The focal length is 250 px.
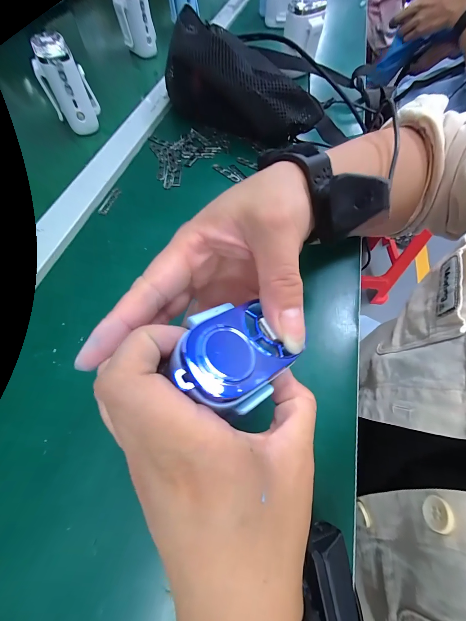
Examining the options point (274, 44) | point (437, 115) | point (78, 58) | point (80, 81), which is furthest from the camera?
point (78, 58)

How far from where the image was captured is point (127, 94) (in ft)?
2.464

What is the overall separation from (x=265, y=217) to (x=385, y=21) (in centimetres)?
174.4

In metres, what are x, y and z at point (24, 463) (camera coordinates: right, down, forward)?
(-0.344, 0.252, 0.405)

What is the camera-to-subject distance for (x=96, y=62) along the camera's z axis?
0.721 m

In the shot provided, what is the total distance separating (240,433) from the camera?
9.5cm

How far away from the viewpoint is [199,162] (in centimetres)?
32.2

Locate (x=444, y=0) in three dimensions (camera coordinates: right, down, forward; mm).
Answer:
(417, -611, 484)

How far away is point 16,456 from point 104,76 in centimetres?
100.0

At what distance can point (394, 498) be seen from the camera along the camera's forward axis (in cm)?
15.7

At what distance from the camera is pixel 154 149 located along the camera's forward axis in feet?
1.090

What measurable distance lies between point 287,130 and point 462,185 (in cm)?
20.6

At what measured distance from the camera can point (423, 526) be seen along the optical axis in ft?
0.422

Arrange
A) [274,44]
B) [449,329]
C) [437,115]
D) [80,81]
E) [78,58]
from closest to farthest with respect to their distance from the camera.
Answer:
[449,329], [437,115], [80,81], [274,44], [78,58]

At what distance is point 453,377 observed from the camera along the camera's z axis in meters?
0.141

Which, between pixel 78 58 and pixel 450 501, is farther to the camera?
pixel 78 58

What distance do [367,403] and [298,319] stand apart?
0.141 meters

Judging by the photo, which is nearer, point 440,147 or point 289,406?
point 289,406

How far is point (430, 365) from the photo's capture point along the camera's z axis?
0.154 metres

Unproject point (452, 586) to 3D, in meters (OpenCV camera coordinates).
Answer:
(0.097, 0.122, 0.109)

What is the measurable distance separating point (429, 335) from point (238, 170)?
0.276m

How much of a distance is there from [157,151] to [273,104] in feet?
0.516
